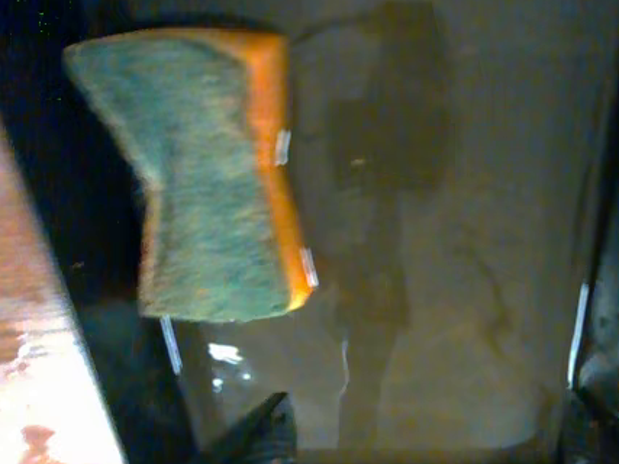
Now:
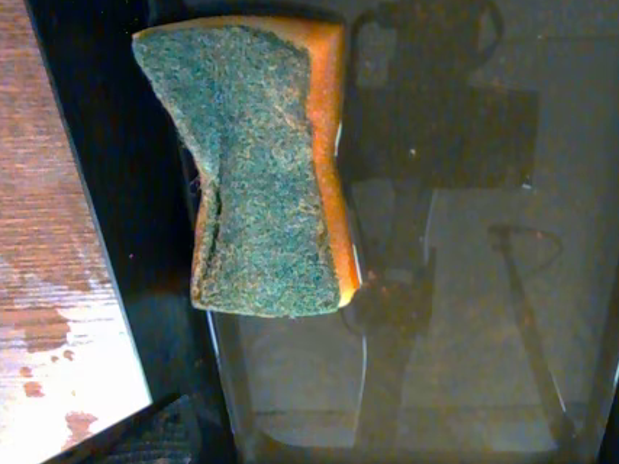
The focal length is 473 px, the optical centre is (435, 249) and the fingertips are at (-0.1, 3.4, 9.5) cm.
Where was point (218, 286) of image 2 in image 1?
[169, 292]
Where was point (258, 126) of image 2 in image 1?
[201, 135]
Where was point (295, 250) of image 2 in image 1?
[243, 254]
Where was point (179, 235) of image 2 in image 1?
[130, 246]
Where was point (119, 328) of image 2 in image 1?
[73, 337]
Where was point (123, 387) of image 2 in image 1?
[82, 399]
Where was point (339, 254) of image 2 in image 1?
[289, 258]
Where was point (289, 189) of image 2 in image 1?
[235, 195]
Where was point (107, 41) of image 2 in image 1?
[42, 53]
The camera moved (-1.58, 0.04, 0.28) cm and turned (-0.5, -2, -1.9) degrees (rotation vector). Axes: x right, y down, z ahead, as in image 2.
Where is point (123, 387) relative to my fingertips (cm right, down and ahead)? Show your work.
Match in image 1: (82, 399)
Lens distortion: too large to triangulate
Depth ≈ 21.5 cm
Right of the camera ≈ -14.3 cm
Down from the camera ≈ 6.4 cm
Offset = (right, down, depth) - fingertips = (-14.3, 6.4, 21.5) - (-0.1, 3.4, 9.5) = (-14.2, 3.0, 12.0) cm
If I closed now, would that point be between the fingertips? no
